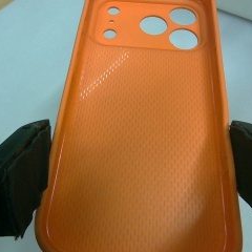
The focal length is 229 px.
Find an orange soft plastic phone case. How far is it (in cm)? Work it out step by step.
Pixel: (142, 142)
Opposite edges: (57, 125), (228, 125)
Apparent span = 228 - 57 = 171 px
Physical span ≈ 6.8 cm
Depth = focal length * physical span / apparent span = 229 * 6.8 / 171 = 9.1 cm
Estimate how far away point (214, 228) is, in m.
0.079
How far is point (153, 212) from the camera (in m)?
0.082
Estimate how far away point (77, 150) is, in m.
0.092
